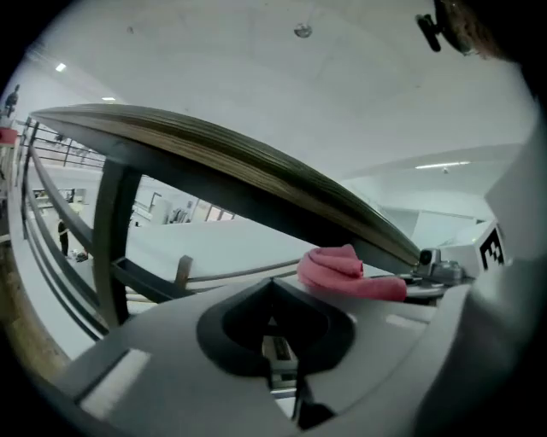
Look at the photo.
1. What's the camera's distance to the point at (179, 263)? (Unit: cm) Roughly is fine. Write numbers in words.
One hundred thirty centimetres.
2. What's the camera's distance to the point at (322, 113)? (Unit: cm) Roughly is fine. Write numbers in words.
Two hundred sixteen centimetres.
3. What's the camera's distance to the point at (196, 207)? (Unit: cm) Roughly is fine. Write numbers in words.
Six hundred forty-eight centimetres.
